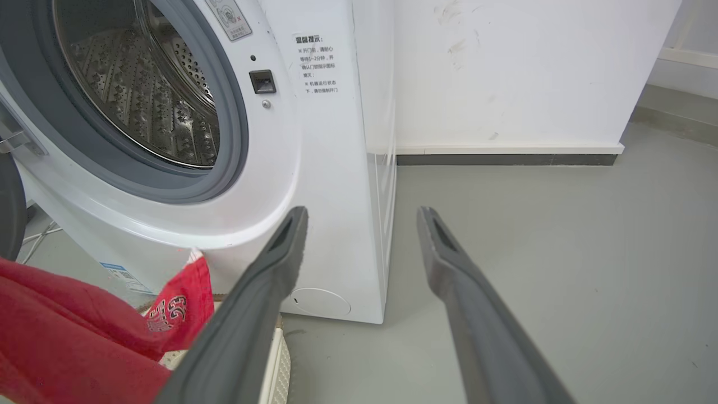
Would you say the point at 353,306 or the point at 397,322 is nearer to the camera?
the point at 353,306

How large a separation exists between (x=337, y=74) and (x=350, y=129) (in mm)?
52

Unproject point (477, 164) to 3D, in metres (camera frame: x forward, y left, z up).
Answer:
(0.930, -0.407, 0.113)

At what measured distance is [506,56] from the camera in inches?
28.24

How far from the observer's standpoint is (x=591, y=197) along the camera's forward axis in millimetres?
757

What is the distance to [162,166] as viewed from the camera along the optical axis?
474 mm

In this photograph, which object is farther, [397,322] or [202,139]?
[202,139]

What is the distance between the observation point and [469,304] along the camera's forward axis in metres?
0.072

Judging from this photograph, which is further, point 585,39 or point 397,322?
point 585,39

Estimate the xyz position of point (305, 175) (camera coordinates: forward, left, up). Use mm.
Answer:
(316, 58, 26)

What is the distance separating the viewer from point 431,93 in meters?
0.818

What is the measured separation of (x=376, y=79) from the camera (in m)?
0.343

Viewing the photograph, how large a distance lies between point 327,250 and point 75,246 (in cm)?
96.9

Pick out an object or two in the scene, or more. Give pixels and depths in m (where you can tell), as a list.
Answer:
- small cream-white perforated plastic basket [278, 359]
- bunched bright red fabric garment [68, 326]
- large white front-loading washing machine [337, 185]: 0.319 m

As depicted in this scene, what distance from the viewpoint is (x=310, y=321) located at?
1.901 feet

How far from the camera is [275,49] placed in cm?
25.0

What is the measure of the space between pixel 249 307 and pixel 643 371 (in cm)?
68.9

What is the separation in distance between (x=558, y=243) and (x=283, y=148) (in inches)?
27.00
